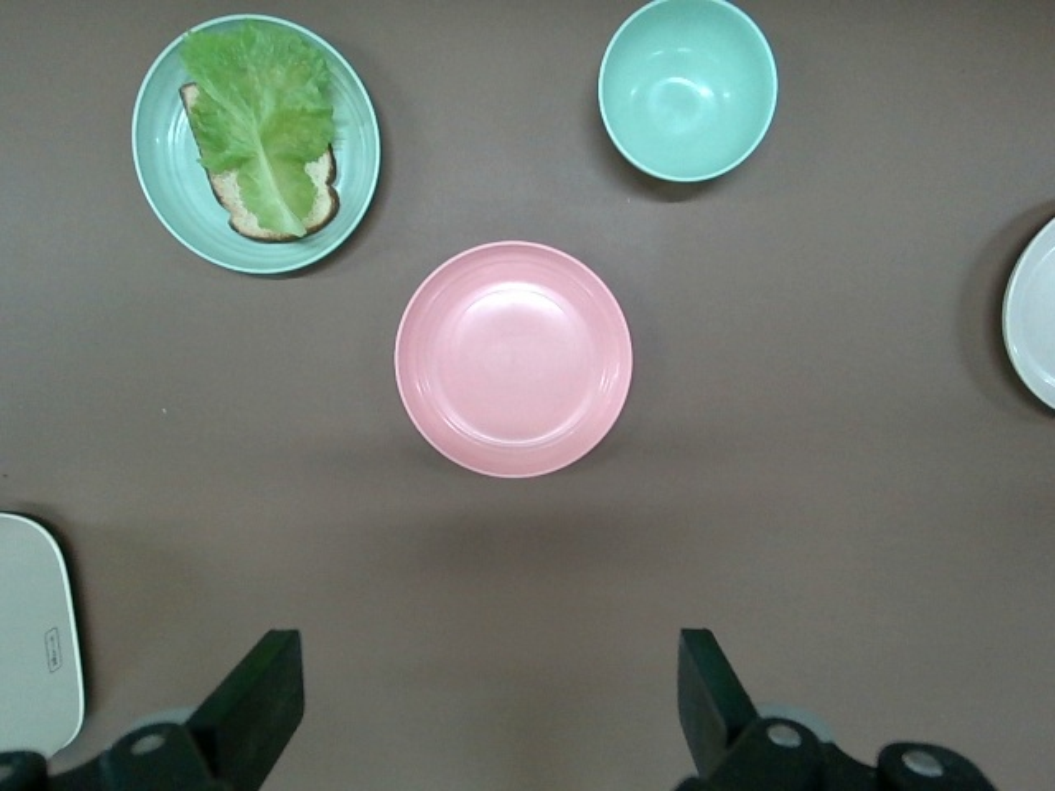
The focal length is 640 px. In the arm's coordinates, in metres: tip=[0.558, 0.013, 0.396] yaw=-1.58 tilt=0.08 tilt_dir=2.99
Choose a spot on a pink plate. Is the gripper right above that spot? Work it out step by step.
Pink plate: at (515, 358)
Where the gripper would land: (526, 396)
Error right in the image ≈ -0.009 m
Error up in the image ≈ 0.033 m
Image right, in the arm's axes = (cos(yaw), sin(yaw)) = (cos(-1.58), sin(-1.58)) = (-0.009, -1.000)
Image up, in the arm's axes = (-sin(yaw), cos(yaw)) = (1.000, -0.009)
Move = error right × image right + error up × image up = -0.009 × (-0.009, -1.000) + 0.033 × (1.000, -0.009) = (0.033, 0.009) m
New position = tip + move = (0.558, 0.013) + (0.033, 0.009) = (0.591, 0.022) m
Distance to move = √(0.033² + 0.009²) = 0.034 m
Lined up (within 0.02 m)? 0.034 ≥ 0.02, so no
